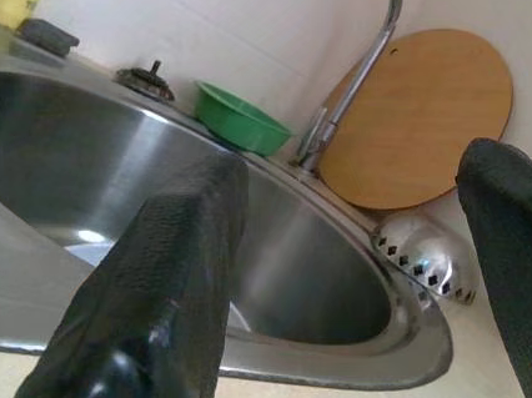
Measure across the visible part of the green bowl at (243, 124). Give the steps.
Physical size ~ 12.0 cm
Endpoints: (197, 99), (280, 145)
Size in the image = sqrt((280 - 197)**2 + (145 - 99)**2) = 95 px
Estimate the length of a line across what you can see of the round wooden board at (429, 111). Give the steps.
Physical size ~ 28.1 cm
Endpoints: (371, 207), (477, 36)
Size in the image = sqrt((477 - 371)**2 + (207 - 36)**2) = 201 px
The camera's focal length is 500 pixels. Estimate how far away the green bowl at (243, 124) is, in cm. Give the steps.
Distance from the camera = focal length * physical size / size in the image = 500 * 12.0 / 95 = 63.2 cm
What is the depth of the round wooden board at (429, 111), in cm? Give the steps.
Distance from the camera = focal length * physical size / size in the image = 500 * 28.1 / 201 = 69.9 cm
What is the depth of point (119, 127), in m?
0.536
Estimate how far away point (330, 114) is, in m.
0.709
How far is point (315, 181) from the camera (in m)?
0.674
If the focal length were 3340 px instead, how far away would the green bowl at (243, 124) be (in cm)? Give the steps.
Distance from the camera = focal length * physical size / size in the image = 3340 * 12.0 / 95 = 421.9 cm
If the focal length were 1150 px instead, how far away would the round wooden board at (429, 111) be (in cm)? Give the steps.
Distance from the camera = focal length * physical size / size in the image = 1150 * 28.1 / 201 = 160.8 cm
